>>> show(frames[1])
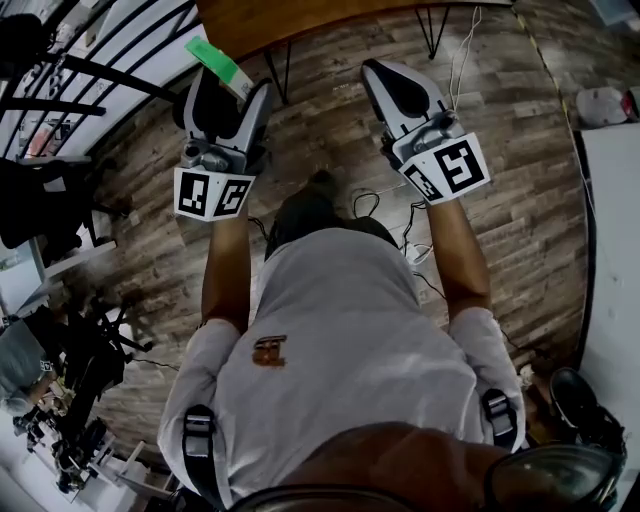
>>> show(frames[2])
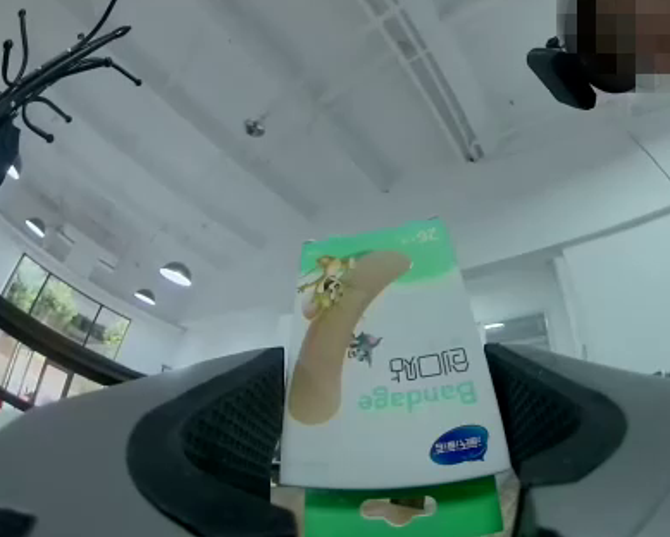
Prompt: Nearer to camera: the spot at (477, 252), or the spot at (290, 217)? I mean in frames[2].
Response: spot at (477, 252)

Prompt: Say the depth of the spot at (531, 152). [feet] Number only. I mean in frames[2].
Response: 7.7

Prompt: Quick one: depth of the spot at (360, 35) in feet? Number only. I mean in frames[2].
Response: 6.9

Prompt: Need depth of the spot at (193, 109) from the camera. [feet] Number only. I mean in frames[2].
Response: 11.3

